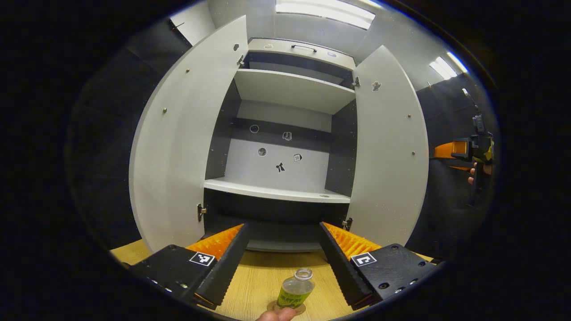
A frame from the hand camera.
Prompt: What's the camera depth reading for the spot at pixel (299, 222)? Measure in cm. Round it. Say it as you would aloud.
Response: Sixty-five centimetres

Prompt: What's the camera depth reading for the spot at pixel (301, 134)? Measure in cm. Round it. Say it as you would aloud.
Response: Sixty-nine centimetres

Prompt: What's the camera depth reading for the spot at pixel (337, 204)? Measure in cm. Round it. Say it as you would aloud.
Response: Fifty-one centimetres

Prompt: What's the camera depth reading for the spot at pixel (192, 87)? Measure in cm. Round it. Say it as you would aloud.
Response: Twenty centimetres

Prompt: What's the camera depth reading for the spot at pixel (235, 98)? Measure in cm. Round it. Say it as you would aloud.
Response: Fifty-five centimetres

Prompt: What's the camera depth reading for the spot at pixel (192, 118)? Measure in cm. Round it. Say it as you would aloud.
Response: Twenty-four centimetres

